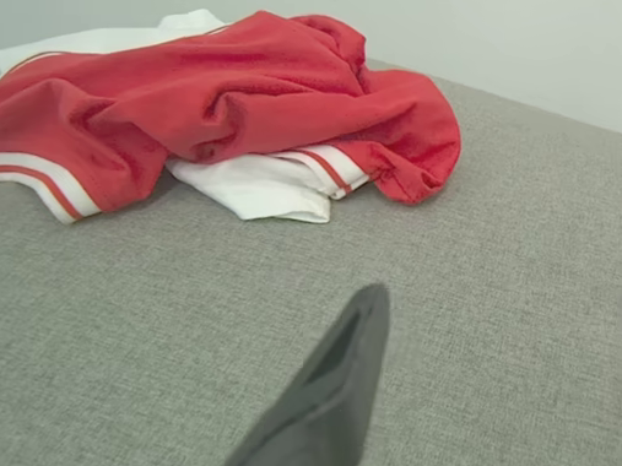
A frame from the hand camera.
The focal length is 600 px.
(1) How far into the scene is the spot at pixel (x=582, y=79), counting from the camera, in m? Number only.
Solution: 0.601
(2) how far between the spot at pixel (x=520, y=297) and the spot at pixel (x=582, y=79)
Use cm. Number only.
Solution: 44.2
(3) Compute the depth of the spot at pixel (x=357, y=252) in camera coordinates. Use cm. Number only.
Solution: 28.1
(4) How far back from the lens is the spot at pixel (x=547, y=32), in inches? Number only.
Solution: 23.6
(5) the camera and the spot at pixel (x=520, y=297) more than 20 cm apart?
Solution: Yep
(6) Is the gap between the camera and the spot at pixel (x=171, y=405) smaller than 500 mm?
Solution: Yep
